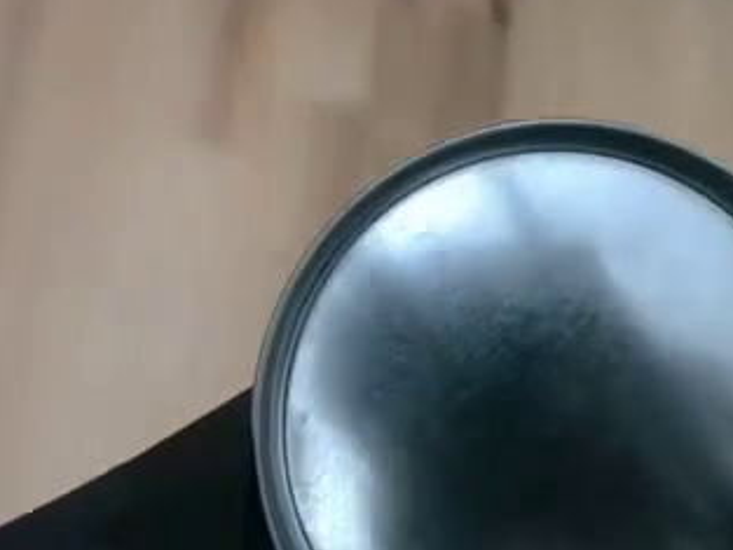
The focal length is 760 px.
Input: Which is the far one, the spot at 139,260 or the spot at 478,483?
Output: the spot at 139,260
Input: What distance separates the can @ 565,401 from the camera? Use cm.
Output: around 8.2cm
Input: In three-dimensional space, how far apart are the spot at 478,483 and the can @ 565,401? Use cm.
Output: around 1.3cm
Input: For this image, determine the depth of the spot at 277,59. Use cm.
Output: around 31.8cm
Input: quick q: the spot at 200,513 farther from cam than the spot at 699,59? Yes or no?
Output: no
Input: farther from camera: the spot at 40,221 or the spot at 200,443?
Output: the spot at 40,221
Input: The spot at 139,260 to the spot at 200,513, how far? Use cm.
Output: around 24.0cm
